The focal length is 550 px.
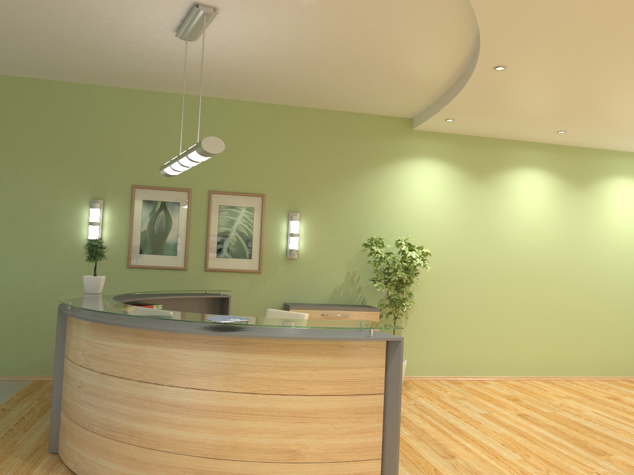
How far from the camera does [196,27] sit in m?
4.64

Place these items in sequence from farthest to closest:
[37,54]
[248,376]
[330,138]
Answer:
[330,138]
[37,54]
[248,376]

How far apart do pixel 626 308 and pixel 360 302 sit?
13.3 ft

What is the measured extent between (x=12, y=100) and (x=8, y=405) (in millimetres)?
3430

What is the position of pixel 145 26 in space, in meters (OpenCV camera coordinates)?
(-1.50, -1.85, 4.81)

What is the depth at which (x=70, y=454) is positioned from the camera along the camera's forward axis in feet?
12.3

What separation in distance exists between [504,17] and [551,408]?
169 inches

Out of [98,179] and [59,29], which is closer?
[59,29]

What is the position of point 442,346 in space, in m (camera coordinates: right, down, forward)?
(1.69, 1.47, 7.39)

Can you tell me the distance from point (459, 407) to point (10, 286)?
5238 mm

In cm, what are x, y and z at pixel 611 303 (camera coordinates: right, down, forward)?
(427, 97, 797)

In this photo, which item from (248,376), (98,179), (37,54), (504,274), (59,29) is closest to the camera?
(248,376)

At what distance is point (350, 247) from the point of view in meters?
7.16

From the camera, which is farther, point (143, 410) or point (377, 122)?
point (377, 122)

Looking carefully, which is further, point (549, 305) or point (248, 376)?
point (549, 305)

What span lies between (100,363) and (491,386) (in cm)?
521

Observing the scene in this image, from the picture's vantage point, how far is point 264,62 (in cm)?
556

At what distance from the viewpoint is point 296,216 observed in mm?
6881

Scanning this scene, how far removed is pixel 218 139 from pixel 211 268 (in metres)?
3.07

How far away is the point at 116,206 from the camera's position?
6.56 meters

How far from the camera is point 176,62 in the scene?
5682 mm

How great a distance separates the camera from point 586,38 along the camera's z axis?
428 cm

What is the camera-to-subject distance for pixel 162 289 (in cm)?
594
